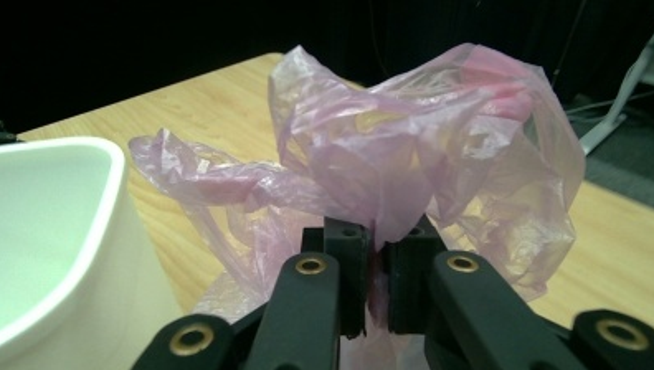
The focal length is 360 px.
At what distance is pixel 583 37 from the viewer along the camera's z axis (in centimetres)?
168.7

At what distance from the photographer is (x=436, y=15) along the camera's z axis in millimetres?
1471

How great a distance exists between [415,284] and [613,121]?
2041mm

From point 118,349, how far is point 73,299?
0.058 meters

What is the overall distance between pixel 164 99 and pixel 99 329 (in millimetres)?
483

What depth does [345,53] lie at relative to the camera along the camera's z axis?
1619 millimetres

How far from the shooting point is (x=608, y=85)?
1.740 m

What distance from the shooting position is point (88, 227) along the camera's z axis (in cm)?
21.3

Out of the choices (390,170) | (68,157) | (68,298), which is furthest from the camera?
(68,157)

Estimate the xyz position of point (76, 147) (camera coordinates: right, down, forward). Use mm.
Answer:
(-129, -19, 187)

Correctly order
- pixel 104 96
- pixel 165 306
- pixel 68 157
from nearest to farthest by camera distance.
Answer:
pixel 68 157, pixel 165 306, pixel 104 96

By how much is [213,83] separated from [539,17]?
1850mm

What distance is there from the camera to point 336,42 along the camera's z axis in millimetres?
1580

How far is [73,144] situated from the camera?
7.36 inches

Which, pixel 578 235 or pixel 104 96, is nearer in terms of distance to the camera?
pixel 578 235

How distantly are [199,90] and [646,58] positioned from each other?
1.779m

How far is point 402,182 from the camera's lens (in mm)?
84

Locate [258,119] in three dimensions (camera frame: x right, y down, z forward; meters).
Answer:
(-0.096, -0.092, 0.509)

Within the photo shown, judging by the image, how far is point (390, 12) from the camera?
58.70 inches

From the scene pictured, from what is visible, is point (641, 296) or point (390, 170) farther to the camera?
point (641, 296)

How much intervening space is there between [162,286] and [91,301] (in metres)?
0.084

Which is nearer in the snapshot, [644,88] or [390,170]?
[390,170]

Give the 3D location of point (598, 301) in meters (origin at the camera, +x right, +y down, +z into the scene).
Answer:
(0.220, 0.094, 0.283)
